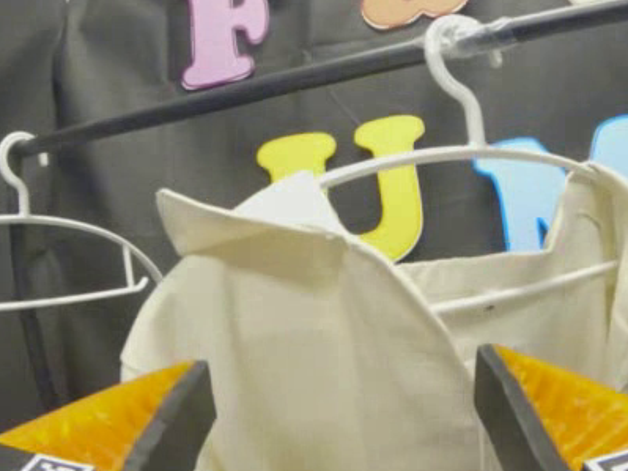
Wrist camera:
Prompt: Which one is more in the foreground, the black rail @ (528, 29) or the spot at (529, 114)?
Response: the black rail @ (528, 29)

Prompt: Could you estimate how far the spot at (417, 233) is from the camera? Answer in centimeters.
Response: about 87.5 centimeters

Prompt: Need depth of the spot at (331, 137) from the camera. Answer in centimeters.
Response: about 93.7 centimeters

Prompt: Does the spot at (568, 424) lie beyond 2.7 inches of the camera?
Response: yes

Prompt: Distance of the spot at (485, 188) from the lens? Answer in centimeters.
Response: about 84.8 centimeters

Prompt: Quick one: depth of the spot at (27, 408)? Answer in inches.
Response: about 34.5 inches

